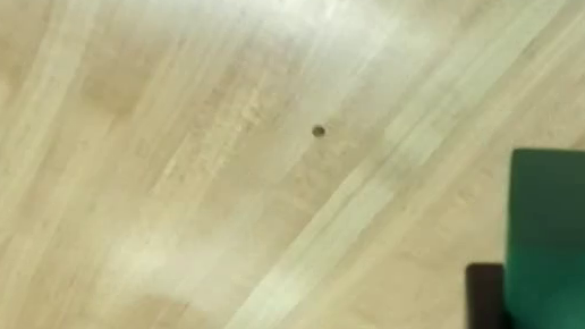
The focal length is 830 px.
- ok so the spot at pixel (61, 89) and the spot at pixel (455, 55), which one is further away from the camera in this shot
- the spot at pixel (61, 89)
- depth of the spot at pixel (42, 95)
Give it in millimeters. A rough figure will do. Say it as you would aloud.
- four hundred thirty-eight millimetres
- How far apart are the spot at pixel (162, 43) and the spot at pixel (93, 16) in real space, point to point, in millimeters? A rough figure will do. Say it as you would aloud.
- thirty-one millimetres
- Tell me if the spot at pixel (412, 82) is beyond 300 millimetres from the camera.
- yes
- What's the distance from my viewpoint to the spot at pixel (348, 192), in millimeters? A rough figure will do. Say it as you would aloud.
- four hundred forty-two millimetres
- How far off is the spot at pixel (162, 43) from whoever took this picture, in millimeters? A rough figure will do. Say it as you would aloud.
- four hundred four millimetres
